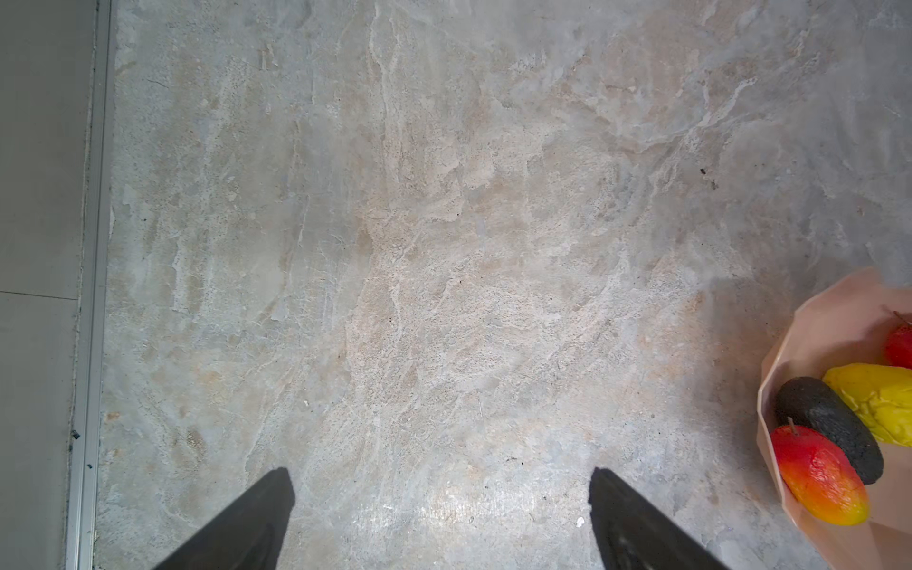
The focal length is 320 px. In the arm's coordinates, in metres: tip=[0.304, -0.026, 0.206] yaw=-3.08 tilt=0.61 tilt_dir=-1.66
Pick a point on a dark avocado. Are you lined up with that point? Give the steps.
Dark avocado: pixel (809, 402)
Where the gripper would land if it went straight down: (421, 384)
Error right in the picture ≈ 0.352 m
Error up in the picture ≈ -0.019 m
Picture right, in the arm's axes = (cos(yaw), sin(yaw)) = (cos(-3.08), sin(-3.08)) = (-0.998, -0.062)
Picture up, in the arm's axes = (-sin(yaw), cos(yaw)) = (0.062, -0.998)
Move = error right × picture right + error up × picture up = 0.352 × (-0.998, -0.062) + (-0.019) × (0.062, -0.998) = (-0.352, -0.003) m
Target = tip + move = (0.304, -0.026) + (-0.352, -0.003) = (-0.048, -0.029) m
Distance to move = √((-0.352)² + (-0.003)²) = 0.352 m
Lined up (within 0.02 m)? 0.352 ≥ 0.02, so no
